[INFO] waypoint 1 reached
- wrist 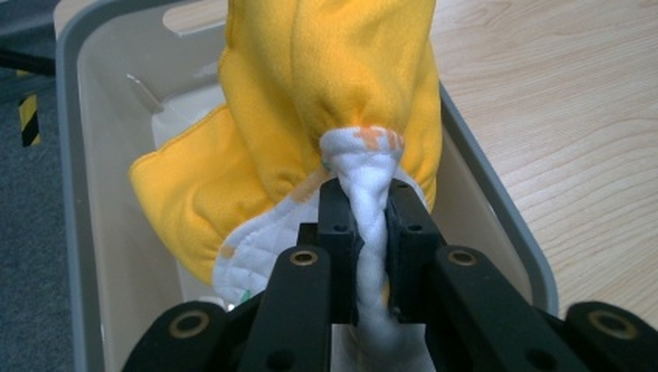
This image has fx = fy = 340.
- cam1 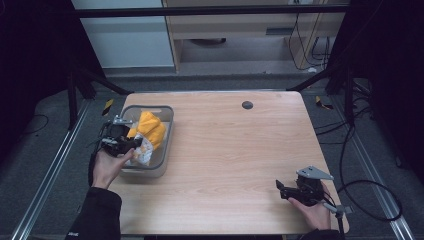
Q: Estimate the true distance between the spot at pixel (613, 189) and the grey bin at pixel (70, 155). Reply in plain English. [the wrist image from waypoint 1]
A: The grey bin at pixel (70, 155) lies at a distance from the spot at pixel (613, 189) of about 347 mm.
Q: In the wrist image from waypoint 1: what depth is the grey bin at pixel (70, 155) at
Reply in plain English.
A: Judging by eye, the grey bin at pixel (70, 155) is 165 mm from the camera.
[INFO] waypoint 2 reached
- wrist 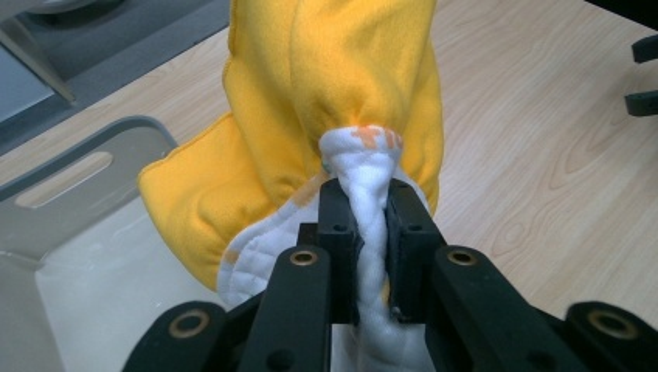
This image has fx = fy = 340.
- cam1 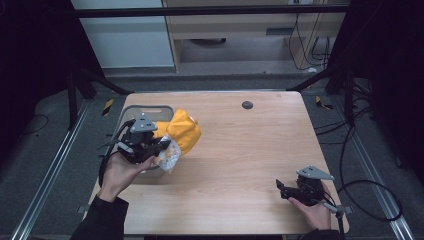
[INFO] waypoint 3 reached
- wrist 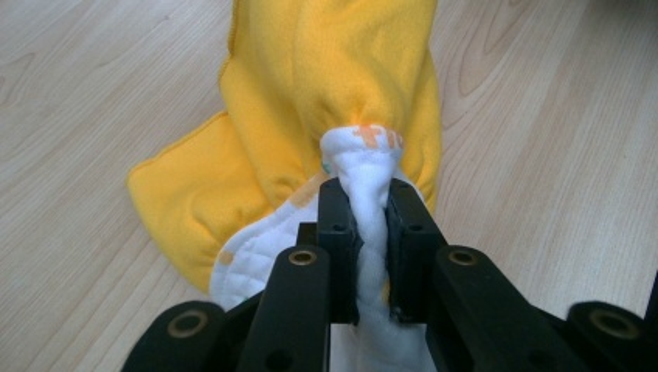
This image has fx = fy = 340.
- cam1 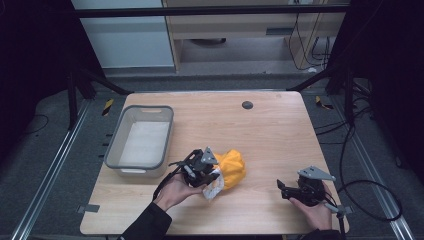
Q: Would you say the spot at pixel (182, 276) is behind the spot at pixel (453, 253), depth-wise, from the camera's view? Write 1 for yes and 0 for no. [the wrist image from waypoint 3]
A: 1
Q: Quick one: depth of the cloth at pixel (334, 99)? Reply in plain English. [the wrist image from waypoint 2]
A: The distance between the camera and the cloth at pixel (334, 99) comes out to 87 mm.
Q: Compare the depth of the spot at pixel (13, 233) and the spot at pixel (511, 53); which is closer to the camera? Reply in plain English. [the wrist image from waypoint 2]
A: The spot at pixel (13, 233) and the spot at pixel (511, 53) differ in depth, and the closer of them is the spot at pixel (13, 233).
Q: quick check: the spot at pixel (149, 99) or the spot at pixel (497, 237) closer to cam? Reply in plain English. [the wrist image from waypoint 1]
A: Of the two, the spot at pixel (149, 99) and the spot at pixel (497, 237), the one nearest the camera is the spot at pixel (497, 237).
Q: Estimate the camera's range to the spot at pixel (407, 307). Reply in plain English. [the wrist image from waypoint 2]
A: The spot at pixel (407, 307) is at a depth of 79 mm.
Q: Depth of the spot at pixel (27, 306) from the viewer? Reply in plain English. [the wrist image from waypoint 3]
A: The distance between the lens and the spot at pixel (27, 306) is 180 mm.
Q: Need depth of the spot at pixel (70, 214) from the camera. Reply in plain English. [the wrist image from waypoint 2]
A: Seen from the camera, the spot at pixel (70, 214) lies at a depth of 324 mm.
